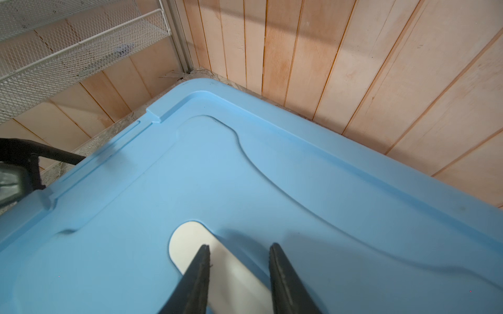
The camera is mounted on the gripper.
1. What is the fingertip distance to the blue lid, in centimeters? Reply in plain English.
The gap is 8.2 centimetres.
